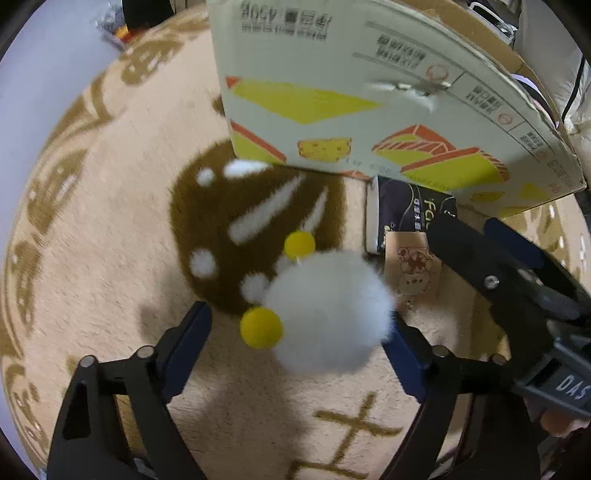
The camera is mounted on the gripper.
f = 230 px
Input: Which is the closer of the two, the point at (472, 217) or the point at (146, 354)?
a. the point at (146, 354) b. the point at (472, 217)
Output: a
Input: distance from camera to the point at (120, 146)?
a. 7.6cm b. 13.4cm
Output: b
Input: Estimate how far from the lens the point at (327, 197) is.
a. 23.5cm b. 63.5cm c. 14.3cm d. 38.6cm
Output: c
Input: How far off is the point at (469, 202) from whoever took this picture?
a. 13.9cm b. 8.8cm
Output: a
